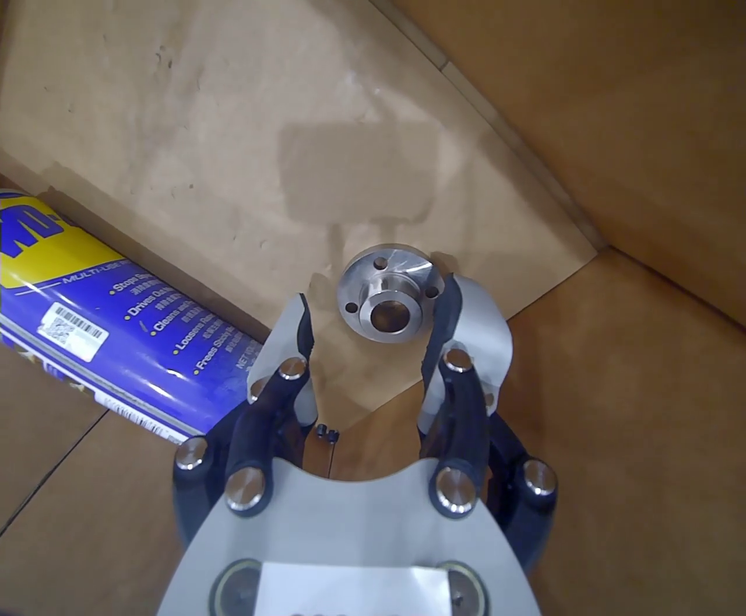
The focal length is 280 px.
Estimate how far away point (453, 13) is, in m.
0.069
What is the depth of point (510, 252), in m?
0.132
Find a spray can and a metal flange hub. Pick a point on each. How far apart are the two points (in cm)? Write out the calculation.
Spray can: pixel (99, 328), depth ≈ 11.2 cm
Metal flange hub: pixel (386, 297), depth ≈ 13.3 cm
Gap in the image plane ≈ 12.2 cm
Depth gap = 13.3 − 11.2 = 2.1 cm
Total distance = √(gap in the image plane² + depth gap²) = √(12.2² + 2.1²) = 12.4 cm
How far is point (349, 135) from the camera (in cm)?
11.4
